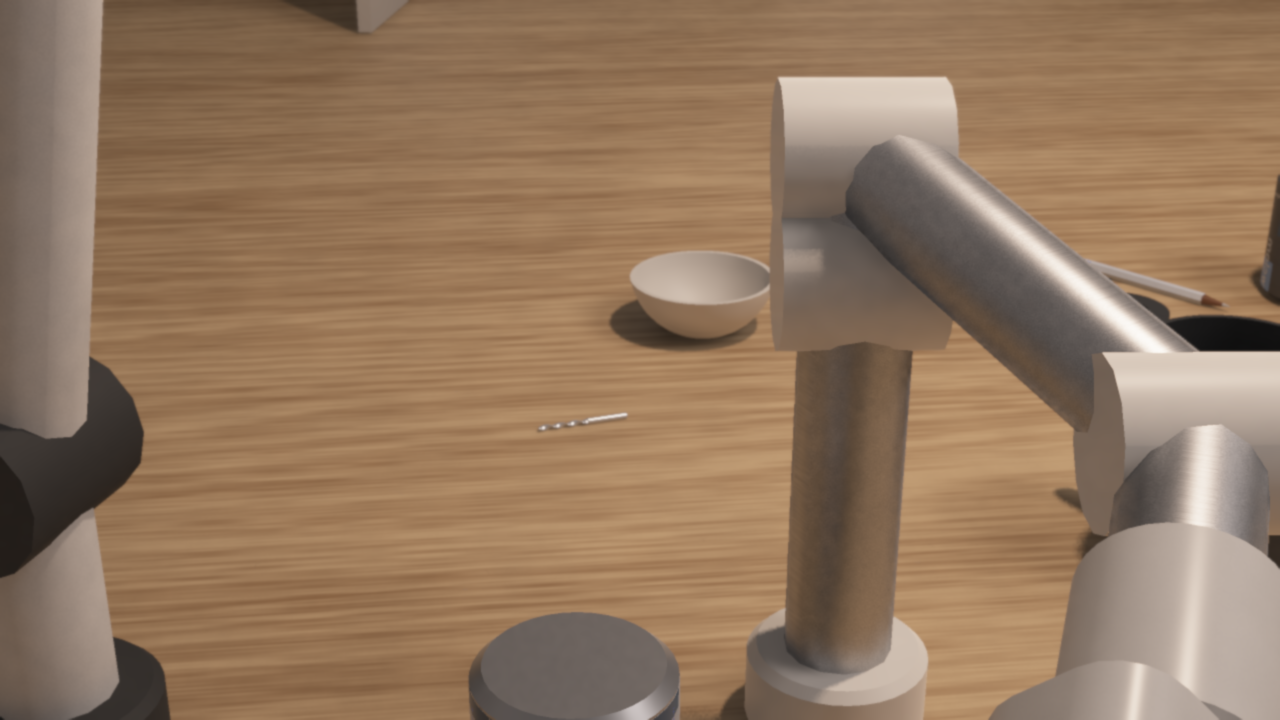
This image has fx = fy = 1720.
range the bowl @ (701, 286) to the spot at pixel (923, 288) = 527mm
range the spot at pixel (1213, 454) to the spot at pixel (983, 141) = 987mm
range the spot at pixel (629, 223) to the pencil @ (1156, 285) = 373mm
range the spot at pixel (474, 277) to the spot at pixel (848, 701) = 560mm
camera-to-spot at pixel (629, 223) distance = 1259mm
